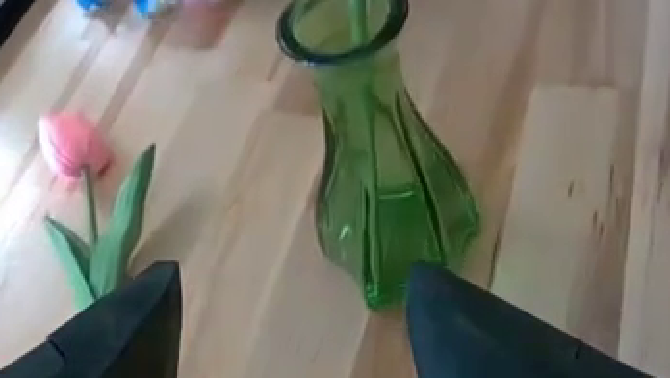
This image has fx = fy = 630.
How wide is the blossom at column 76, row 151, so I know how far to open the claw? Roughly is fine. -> Probably around 34 millimetres.
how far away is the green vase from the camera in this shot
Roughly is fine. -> Looks like 221 millimetres.
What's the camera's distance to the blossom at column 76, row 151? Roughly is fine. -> Roughly 337 millimetres.
